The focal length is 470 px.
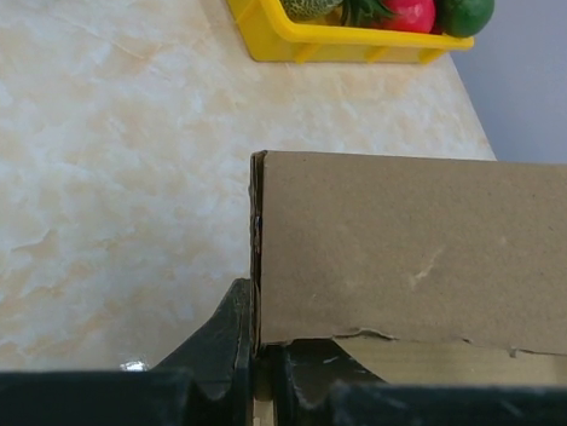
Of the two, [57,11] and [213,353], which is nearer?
[213,353]

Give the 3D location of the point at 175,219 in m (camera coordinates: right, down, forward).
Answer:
(-0.079, 0.005, 0.341)

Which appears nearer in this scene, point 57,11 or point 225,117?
point 57,11

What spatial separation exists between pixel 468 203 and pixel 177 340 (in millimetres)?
247

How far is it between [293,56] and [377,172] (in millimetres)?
392

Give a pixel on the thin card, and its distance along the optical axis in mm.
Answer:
(437,247), 99 mm

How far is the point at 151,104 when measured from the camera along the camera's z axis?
0.37 metres

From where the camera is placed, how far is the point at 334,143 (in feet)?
1.60

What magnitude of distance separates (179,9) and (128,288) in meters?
0.26

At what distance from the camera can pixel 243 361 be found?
0.08m

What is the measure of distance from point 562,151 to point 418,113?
24.6cm

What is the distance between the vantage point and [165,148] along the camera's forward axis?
35.9 cm

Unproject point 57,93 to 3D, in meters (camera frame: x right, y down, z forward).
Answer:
(-0.157, -0.082, 0.321)

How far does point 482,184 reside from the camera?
10.8 cm

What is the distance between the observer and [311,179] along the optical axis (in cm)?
10.8

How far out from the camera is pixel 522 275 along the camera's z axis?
9.6cm

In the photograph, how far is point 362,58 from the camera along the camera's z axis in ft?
1.84

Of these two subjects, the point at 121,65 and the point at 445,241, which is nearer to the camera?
the point at 445,241
